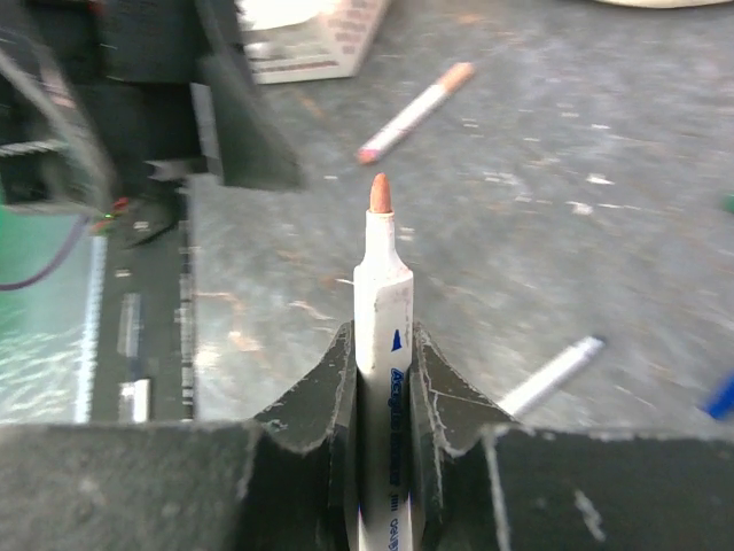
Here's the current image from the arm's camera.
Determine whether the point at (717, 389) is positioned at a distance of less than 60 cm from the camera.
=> Yes.
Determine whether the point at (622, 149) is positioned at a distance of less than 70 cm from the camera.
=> Yes.
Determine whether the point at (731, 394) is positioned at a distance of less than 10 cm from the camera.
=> No.
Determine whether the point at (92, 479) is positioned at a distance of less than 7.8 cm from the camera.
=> Yes.
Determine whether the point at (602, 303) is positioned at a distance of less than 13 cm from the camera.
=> No.
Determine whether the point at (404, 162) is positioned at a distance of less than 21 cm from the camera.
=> No.
